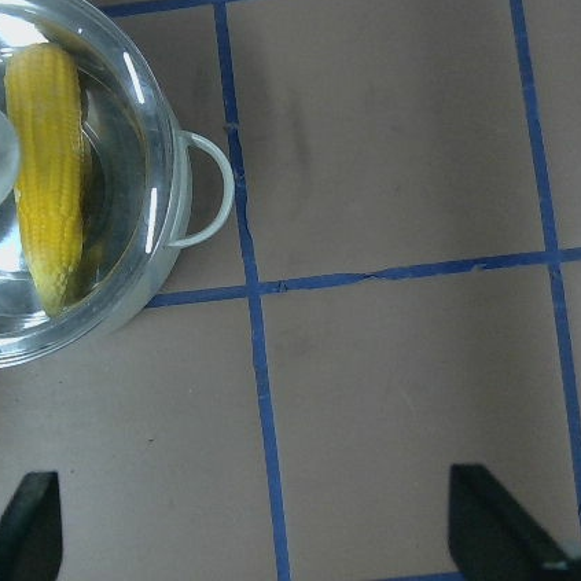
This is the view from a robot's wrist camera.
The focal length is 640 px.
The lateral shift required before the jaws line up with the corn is 11.8 centimeters left.
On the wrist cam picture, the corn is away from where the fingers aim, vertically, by 13.0 centimeters up.
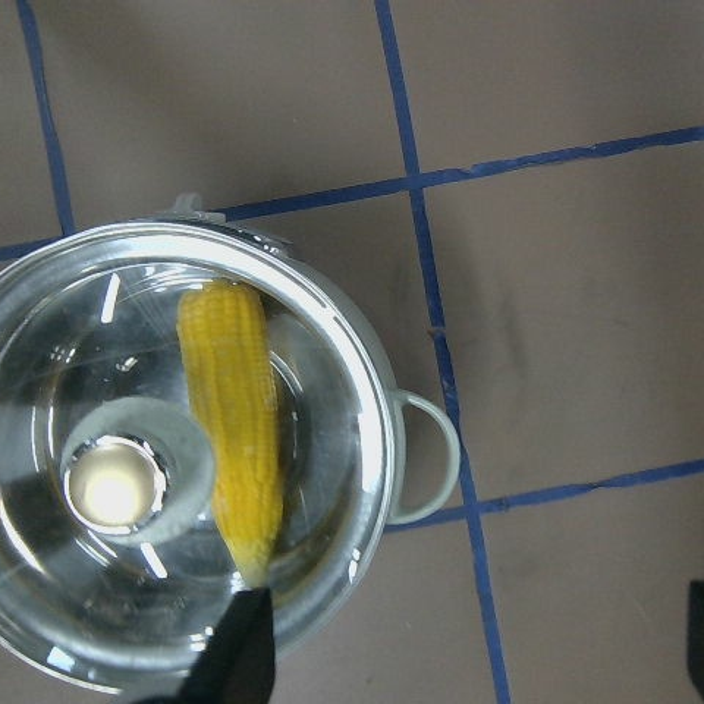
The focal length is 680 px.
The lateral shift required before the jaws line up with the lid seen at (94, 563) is 20.6 centimeters left.
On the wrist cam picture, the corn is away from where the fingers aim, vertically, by 5.5 centimeters up.
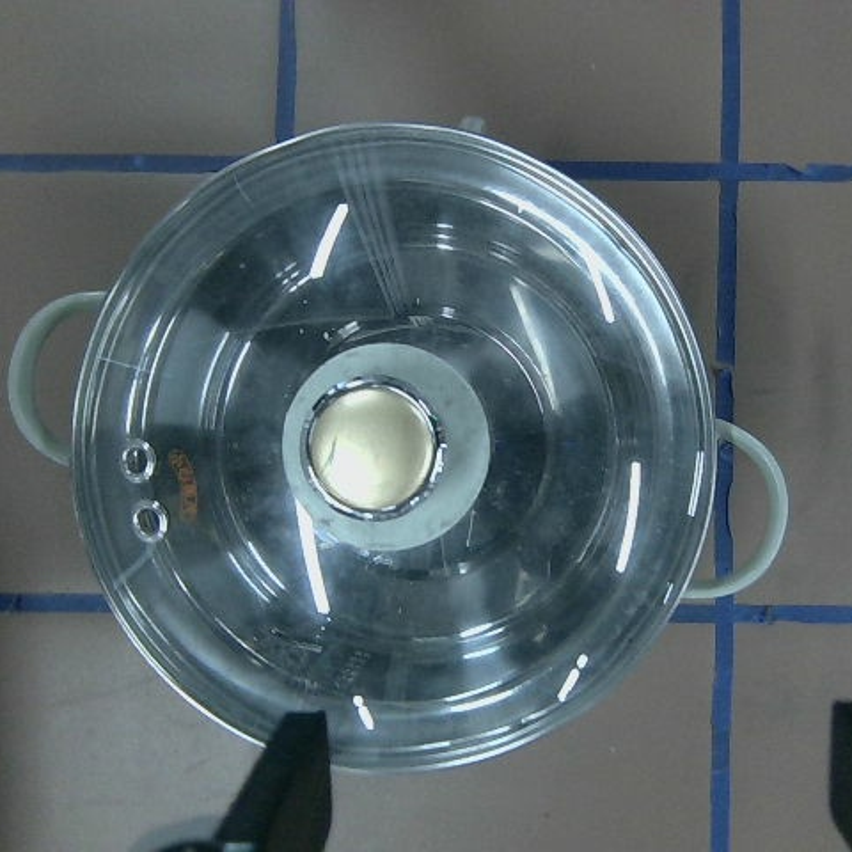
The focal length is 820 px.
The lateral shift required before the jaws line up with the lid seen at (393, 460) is 4.9 centimeters left.
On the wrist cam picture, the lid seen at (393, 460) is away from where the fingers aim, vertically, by 3.9 centimeters up.
